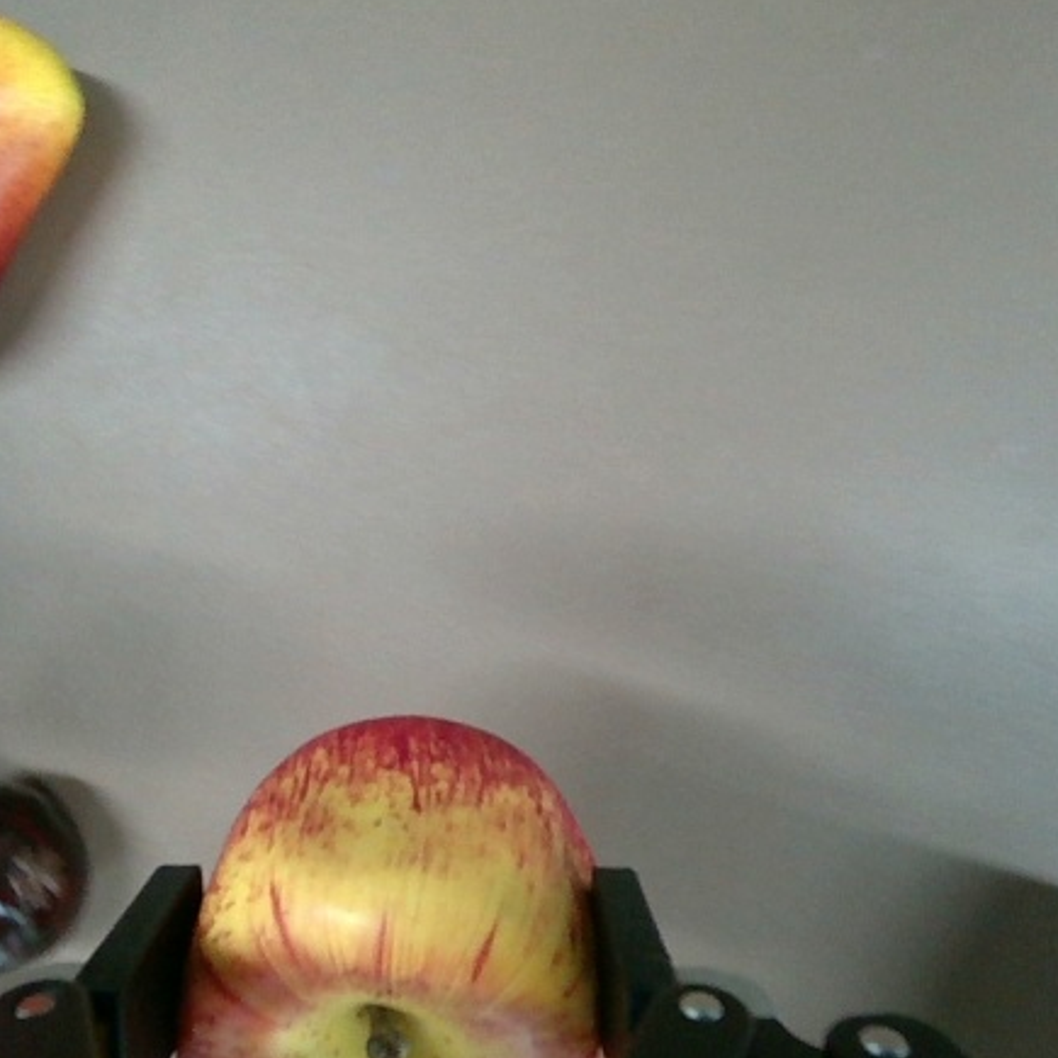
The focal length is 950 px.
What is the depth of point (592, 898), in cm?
14.8
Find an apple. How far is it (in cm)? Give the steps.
Position in the image: (392, 961)
Edge pixels: (195, 937), (592, 937)
Size in the image = 592 - 195 = 397 px
Real size ≈ 5.9 cm
Distance = focal length · real size / size in the image = 950 · 5.9 / 397 = 14.1 cm
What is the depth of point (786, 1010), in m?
0.318
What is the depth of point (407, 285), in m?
0.299
